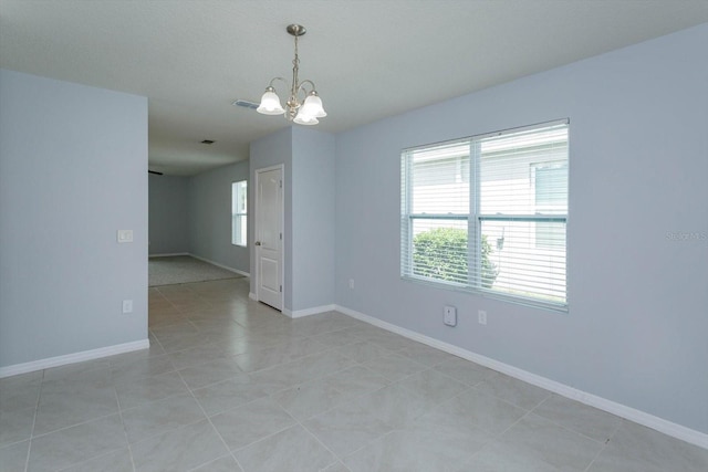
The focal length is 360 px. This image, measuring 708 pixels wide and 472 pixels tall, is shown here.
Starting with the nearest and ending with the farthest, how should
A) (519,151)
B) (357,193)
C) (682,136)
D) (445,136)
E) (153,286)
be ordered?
(682,136), (519,151), (445,136), (357,193), (153,286)

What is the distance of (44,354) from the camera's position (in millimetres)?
3023

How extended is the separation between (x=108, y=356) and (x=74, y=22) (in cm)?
271

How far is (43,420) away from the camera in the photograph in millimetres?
2270

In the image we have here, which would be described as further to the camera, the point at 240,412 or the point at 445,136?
the point at 445,136

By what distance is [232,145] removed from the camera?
5883 millimetres

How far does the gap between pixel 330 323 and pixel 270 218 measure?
1.75 m

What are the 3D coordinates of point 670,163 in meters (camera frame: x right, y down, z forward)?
(1.95, -0.45, 2.20)

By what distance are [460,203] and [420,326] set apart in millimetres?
1350

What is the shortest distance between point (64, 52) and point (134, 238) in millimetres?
1598

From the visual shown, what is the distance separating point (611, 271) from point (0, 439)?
12.9ft

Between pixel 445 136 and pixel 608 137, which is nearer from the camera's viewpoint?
pixel 608 137

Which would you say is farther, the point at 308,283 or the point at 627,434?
the point at 308,283

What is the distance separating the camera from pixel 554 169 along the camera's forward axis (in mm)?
2742

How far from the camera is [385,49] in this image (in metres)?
2.45

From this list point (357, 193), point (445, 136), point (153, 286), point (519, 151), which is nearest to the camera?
point (519, 151)

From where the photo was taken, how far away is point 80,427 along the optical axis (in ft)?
7.22

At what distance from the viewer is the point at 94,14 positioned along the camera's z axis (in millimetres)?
2070

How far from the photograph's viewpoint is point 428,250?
3.73 m

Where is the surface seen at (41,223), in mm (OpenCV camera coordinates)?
(-2608, -102, 2986)

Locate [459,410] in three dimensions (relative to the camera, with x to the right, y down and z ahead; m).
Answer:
(0.72, 1.19, 2.44)

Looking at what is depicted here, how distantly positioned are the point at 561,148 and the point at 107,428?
3.63 meters

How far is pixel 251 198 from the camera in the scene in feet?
19.8
